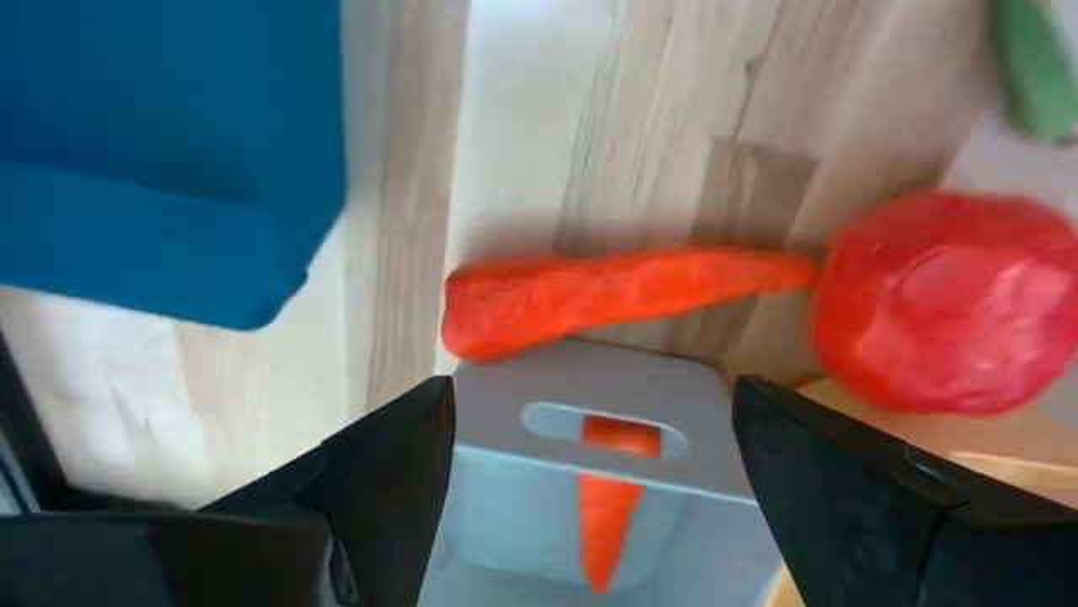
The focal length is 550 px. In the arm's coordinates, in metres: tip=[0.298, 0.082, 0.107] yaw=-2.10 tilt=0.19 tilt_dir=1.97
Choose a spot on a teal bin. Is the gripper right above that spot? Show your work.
Teal bin: pixel (169, 152)
Spot straight below the gripper: (605, 212)
Offset right in the image ≈ -0.180 m
Offset up in the image ≈ 0.020 m
Image right, in the arm's axes = (cos(yaw), sin(yaw)) = (cos(-2.10), sin(-2.10)) = (-0.505, -0.863)
Image up, in the arm's axes = (-sin(yaw), cos(yaw)) = (0.863, -0.505)
Move = offset right × image right + offset up × image up = -0.180 × (-0.505, -0.863) + 0.020 × (0.863, -0.505) = (0.108, 0.145) m
Goal = tip + move = (0.298, 0.082) + (0.108, 0.145) = (0.406, 0.227) m
Distance to move = √(0.108² + 0.145²) = 0.181 m
Lined up (within 0.02 m)? 0.181 ≥ 0.02, so no
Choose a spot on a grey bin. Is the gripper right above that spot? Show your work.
Grey bin: pixel (600, 464)
Spot straight below the gripper: (605, 212)
Offset right in the image ≈ 0.003 m
Offset up in the image ≈ -0.061 m
Image right, in the arm's axes = (cos(yaw), sin(yaw)) = (cos(-2.10), sin(-2.10)) = (-0.505, -0.863)
Image up, in the arm's axes = (-sin(yaw), cos(yaw)) = (0.863, -0.505)
Move = offset right × image right + offset up × image up = 0.003 × (-0.505, -0.863) + (-0.061) × (0.863, -0.505) = (-0.054, 0.028) m
Goal = tip + move = (0.298, 0.082) + (-0.054, 0.028) = (0.244, 0.110) m
Distance to move = √((-0.054)² + 0.028²) = 0.061 m
Lined up (within 0.02 m)? 0.061 ≥ 0.02, so no
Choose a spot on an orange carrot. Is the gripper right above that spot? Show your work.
Orange carrot: pixel (602, 504)
Spot straight below the gripper: (605, 212)
Offset right in the image ≈ 0.007 m
Offset up in the image ≈ -0.136 m
Image right, in the arm's axes = (cos(yaw), sin(yaw)) = (cos(-2.10), sin(-2.10)) = (-0.505, -0.863)
Image up, in the arm's axes = (-sin(yaw), cos(yaw)) = (0.863, -0.505)
Move = offset right × image right + offset up × image up = 0.007 × (-0.505, -0.863) + (-0.136) × (0.863, -0.505) = (-0.121, 0.063) m
Goal = tip + move = (0.298, 0.082) + (-0.121, 0.063) = (0.177, 0.145) m
Distance to move = √((-0.121)² + 0.063²) = 0.136 m
Lined up (within 0.02 m)? 0.136 ≥ 0.02, so no
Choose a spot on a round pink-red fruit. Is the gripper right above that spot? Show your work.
Round pink-red fruit: pixel (935, 329)
Spot straight below the gripper: (605, 212)
Offset right in the image ≈ 0.103 m
Offset up in the image ≈ -0.016 m
Image right, in the arm's axes = (cos(yaw), sin(yaw)) = (cos(-2.10), sin(-2.10)) = (-0.505, -0.863)
Image up, in the arm's axes = (-sin(yaw), cos(yaw)) = (0.863, -0.505)
Move = offset right × image right + offset up × image up = 0.103 × (-0.505, -0.863) + (-0.016) × (0.863, -0.505) = (-0.066, -0.081) m
Goal = tip + move = (0.298, 0.082) + (-0.066, -0.081) = (0.232, 0.001) m
Distance to move = √((-0.066)² + (-0.081)²) = 0.104 m
Lined up (within 0.02 m)? 0.104 ≥ 0.02, so no
